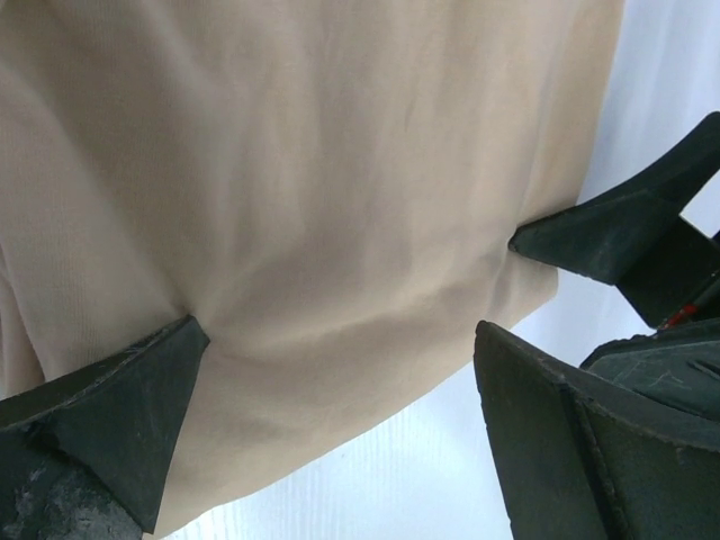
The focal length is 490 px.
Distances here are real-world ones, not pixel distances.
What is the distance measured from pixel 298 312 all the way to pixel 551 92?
0.179 metres

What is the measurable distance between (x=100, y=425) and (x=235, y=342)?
0.076 metres

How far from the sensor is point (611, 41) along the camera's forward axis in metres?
0.266

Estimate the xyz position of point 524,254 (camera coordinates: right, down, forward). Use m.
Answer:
(0.089, -0.008, 0.267)

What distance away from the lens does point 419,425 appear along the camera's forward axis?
267 millimetres

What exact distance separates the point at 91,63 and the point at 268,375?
0.370 feet

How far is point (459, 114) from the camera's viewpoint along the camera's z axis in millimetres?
202

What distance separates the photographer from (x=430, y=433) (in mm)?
277

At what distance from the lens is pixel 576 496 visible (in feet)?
0.289

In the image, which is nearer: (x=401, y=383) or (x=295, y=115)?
(x=295, y=115)

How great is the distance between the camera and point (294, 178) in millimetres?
156

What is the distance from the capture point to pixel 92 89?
0.360 feet

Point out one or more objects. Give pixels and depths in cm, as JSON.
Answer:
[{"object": "white counter", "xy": [392, 473], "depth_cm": 26.4}, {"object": "tan t-shirt", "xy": [279, 169], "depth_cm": 15.1}]

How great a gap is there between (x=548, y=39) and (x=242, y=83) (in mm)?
163

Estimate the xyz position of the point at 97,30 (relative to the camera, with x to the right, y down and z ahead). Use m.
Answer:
(-0.059, -0.053, 0.105)

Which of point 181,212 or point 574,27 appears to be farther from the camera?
point 574,27

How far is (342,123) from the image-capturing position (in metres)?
0.163

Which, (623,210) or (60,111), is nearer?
(60,111)
